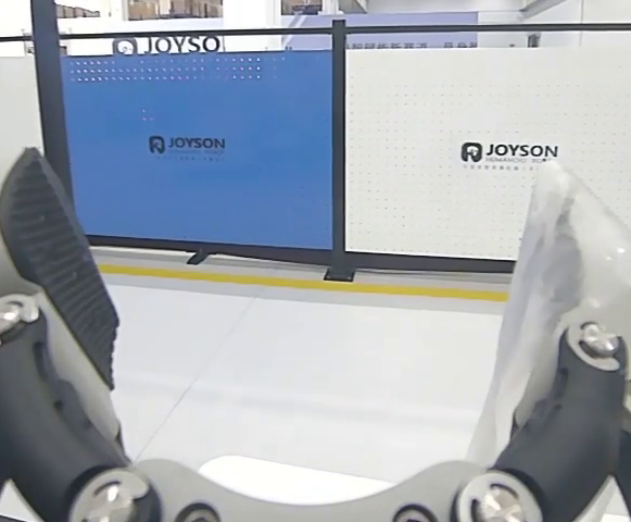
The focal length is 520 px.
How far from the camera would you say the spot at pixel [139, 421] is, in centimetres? 156.5 centimetres
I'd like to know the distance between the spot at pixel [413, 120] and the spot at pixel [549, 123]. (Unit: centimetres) 55.4 centimetres
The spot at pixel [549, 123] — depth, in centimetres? 210.0 centimetres
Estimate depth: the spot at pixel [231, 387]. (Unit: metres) 1.718 metres
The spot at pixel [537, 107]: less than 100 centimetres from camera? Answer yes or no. No
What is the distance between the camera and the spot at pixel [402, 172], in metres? 2.289 metres
